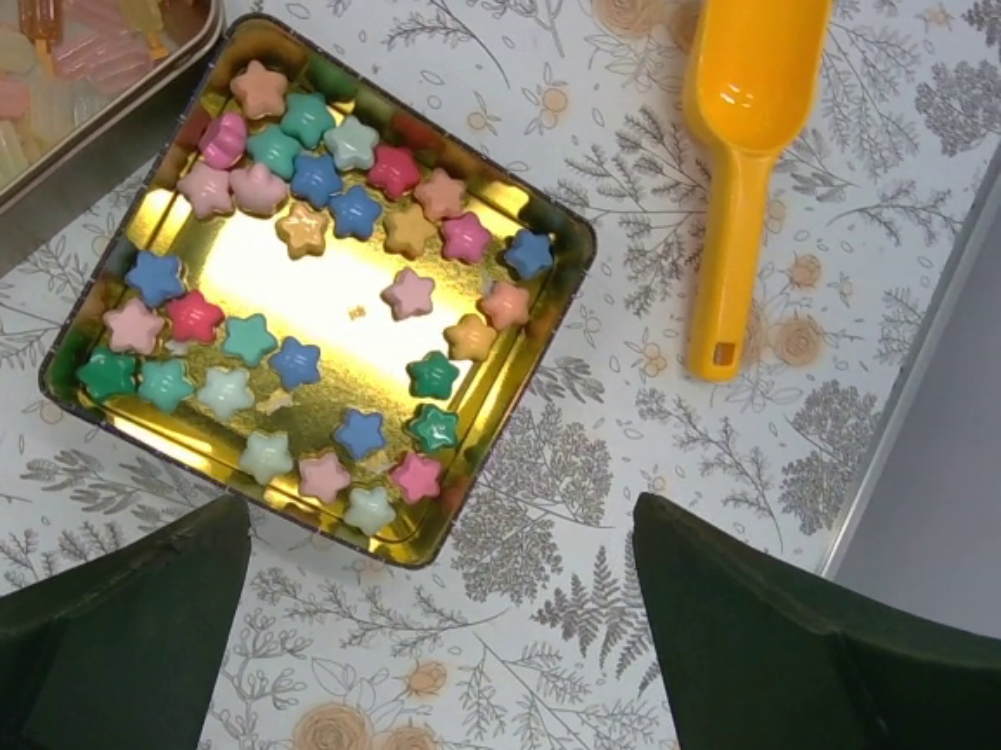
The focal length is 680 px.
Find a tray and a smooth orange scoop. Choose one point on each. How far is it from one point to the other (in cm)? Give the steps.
Tray: pixel (321, 302), depth: about 31.8 cm
Smooth orange scoop: pixel (755, 51), depth: about 32.9 cm
Offset across the image: about 24.4 cm
Depth offset = 32.9 - 31.8 = 1.1 cm
Distance = sqrt(offset across the image^2 + depth offset^2) = sqrt(24.4^2 + 1.1^2) = 24.4 cm
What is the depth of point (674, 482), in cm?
37.3
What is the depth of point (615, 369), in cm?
35.9
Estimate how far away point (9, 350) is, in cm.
29.4
